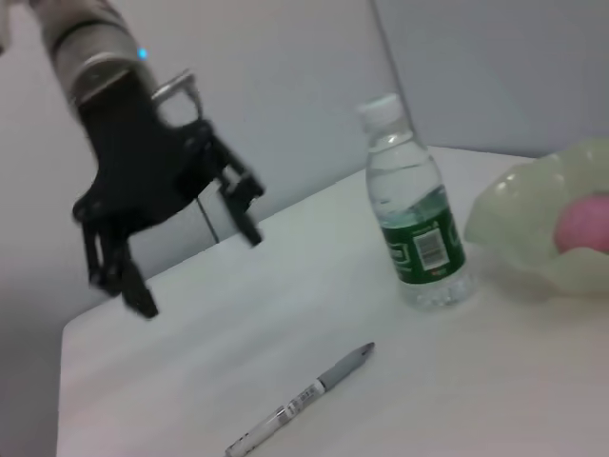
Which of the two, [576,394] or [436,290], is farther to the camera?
[436,290]

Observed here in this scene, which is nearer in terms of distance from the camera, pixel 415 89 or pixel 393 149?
pixel 393 149

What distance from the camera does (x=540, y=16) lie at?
60.5cm

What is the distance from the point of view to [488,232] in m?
0.473

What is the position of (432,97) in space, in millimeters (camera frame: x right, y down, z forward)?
(175, -191, 834)

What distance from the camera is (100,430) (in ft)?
1.664

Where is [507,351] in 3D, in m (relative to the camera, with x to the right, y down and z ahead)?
(0.136, 0.084, 0.401)

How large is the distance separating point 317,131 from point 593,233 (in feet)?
1.762

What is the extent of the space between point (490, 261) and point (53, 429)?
2.190 feet

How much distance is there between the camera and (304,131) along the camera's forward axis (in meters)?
0.882

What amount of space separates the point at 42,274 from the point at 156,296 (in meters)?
0.168

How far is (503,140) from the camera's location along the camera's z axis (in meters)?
0.745

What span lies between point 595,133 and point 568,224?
23.8cm

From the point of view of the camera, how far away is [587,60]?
580mm

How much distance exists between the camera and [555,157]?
1.744 feet

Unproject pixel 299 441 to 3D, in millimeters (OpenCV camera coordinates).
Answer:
(-8, 145, 398)

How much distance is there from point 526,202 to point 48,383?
26.80 inches

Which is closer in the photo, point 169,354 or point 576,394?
point 576,394

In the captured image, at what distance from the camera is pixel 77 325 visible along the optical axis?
766mm

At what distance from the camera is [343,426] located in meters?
0.396

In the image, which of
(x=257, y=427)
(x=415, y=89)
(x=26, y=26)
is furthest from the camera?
(x=415, y=89)

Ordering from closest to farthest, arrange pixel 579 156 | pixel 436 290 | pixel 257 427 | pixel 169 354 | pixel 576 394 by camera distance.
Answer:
pixel 576 394 → pixel 257 427 → pixel 436 290 → pixel 579 156 → pixel 169 354

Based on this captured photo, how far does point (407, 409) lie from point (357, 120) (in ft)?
1.946
